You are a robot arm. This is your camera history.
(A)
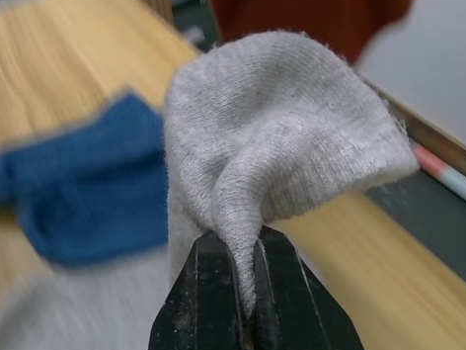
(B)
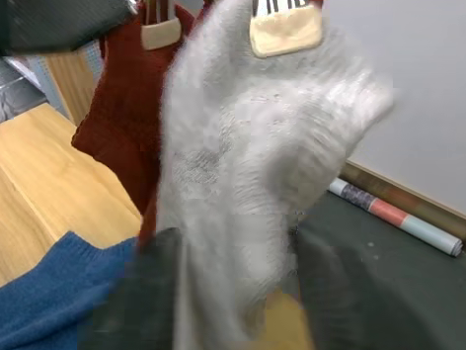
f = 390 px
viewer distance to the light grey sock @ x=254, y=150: 9 centimeters
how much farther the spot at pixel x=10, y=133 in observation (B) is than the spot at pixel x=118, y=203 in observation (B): 13 centimeters
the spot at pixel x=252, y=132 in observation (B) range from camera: 9 centimeters
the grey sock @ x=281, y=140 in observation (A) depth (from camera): 9 centimeters
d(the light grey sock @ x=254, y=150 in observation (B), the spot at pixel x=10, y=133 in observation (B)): 51 centimeters
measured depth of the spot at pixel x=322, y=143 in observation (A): 9 centimeters
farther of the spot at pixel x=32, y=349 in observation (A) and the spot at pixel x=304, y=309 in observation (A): The spot at pixel x=32, y=349 in observation (A)
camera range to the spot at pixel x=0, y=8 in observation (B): 14 centimeters
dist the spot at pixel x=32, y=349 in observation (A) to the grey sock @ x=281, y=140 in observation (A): 18 centimeters
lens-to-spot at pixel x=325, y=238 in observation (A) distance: 25 centimeters
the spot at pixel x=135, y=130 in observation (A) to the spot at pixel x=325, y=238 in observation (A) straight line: 17 centimeters
